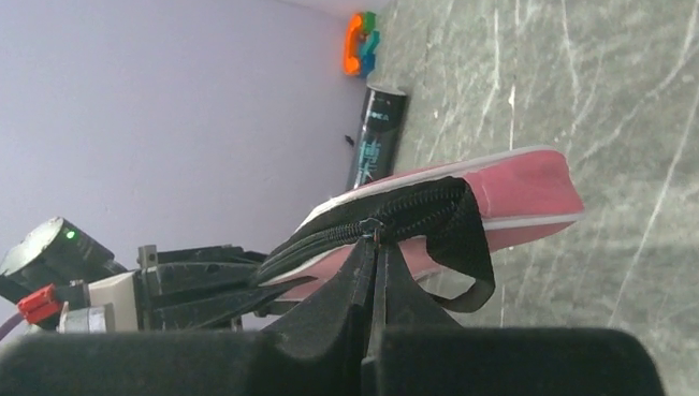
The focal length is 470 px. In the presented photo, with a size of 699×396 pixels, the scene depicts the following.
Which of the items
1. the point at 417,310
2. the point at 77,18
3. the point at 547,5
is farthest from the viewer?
the point at 77,18

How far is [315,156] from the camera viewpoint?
993 mm

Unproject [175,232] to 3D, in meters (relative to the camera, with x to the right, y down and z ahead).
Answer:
(-0.320, 0.063, 0.903)

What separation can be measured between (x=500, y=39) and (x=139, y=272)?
17.32 inches

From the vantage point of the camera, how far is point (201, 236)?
91.7 cm

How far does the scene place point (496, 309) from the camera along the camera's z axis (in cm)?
49.1

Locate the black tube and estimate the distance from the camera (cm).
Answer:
(382, 135), 76.5 cm

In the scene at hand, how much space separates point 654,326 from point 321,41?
861 millimetres

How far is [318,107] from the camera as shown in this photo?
3.273 feet

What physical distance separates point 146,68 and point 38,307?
0.683 metres

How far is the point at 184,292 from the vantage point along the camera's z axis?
1.228 feet

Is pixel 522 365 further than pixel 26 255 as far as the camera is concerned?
No

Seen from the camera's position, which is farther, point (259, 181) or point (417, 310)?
point (259, 181)

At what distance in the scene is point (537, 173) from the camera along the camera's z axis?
0.525 ft

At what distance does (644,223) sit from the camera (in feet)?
1.070

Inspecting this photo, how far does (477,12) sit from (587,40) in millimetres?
212

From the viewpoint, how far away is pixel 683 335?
0.960ft

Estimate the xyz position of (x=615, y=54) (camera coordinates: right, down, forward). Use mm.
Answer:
(222, -120, 364)
